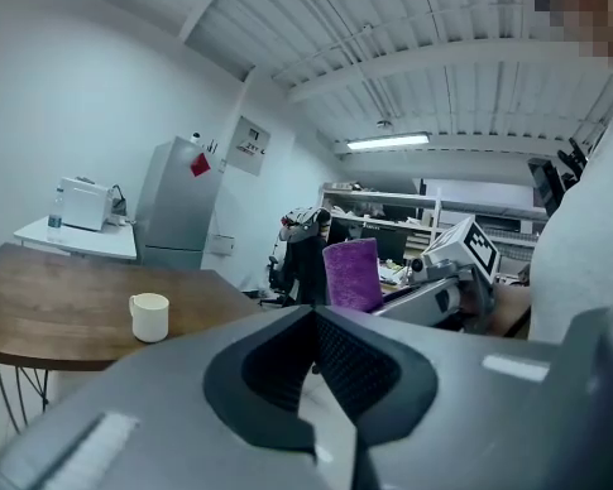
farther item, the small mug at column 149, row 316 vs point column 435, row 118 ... point column 435, row 118
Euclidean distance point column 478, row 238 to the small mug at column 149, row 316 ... 0.62 meters
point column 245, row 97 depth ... 1.86 meters
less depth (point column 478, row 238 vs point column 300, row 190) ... point column 478, row 238
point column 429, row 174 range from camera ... 2.96 meters
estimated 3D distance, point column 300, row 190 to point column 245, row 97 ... 1.64 meters
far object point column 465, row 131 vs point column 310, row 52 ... point column 465, row 131
